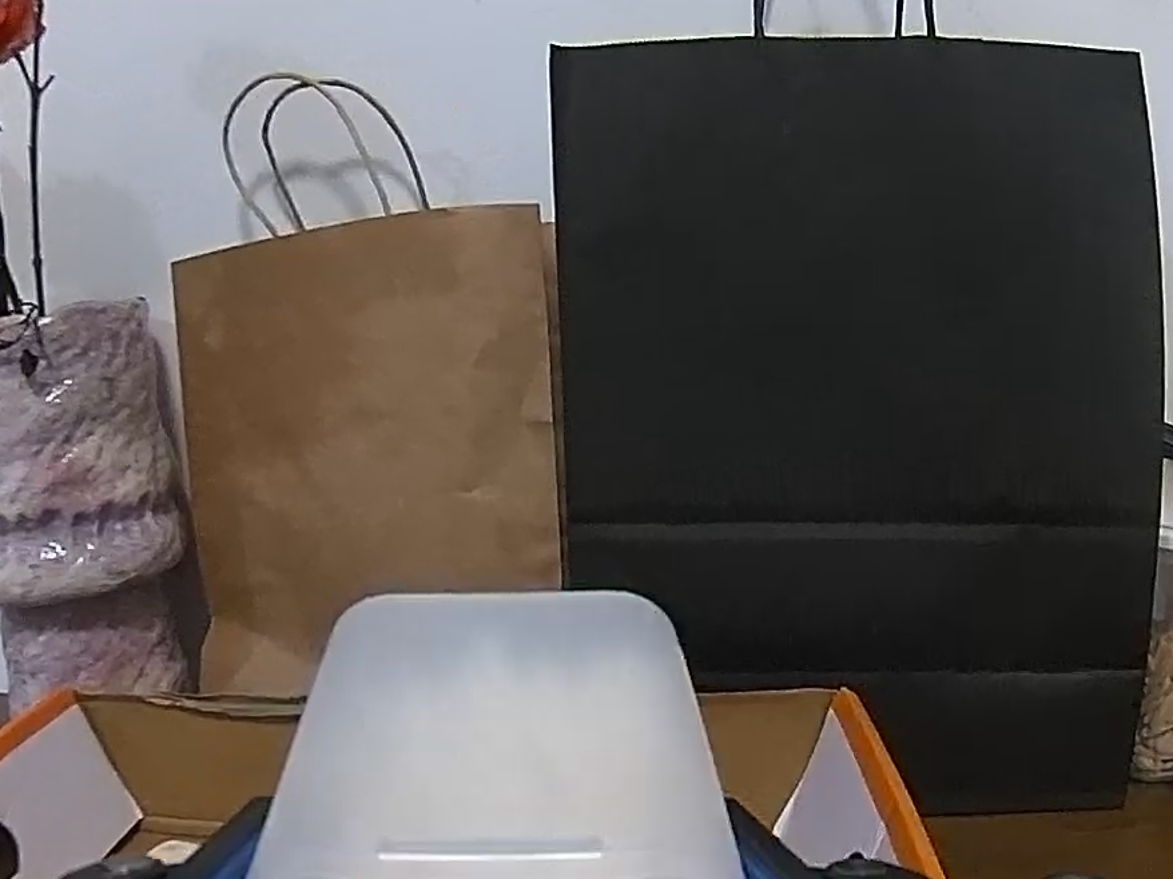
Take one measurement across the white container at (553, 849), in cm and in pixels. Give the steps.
True span ≈ 4.9 cm
Endpoints: (258, 849), (735, 849)
Span in pixels = 735 - 258 = 477 px
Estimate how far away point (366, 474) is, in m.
0.484
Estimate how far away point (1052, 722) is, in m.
0.386
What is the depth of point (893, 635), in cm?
39.8
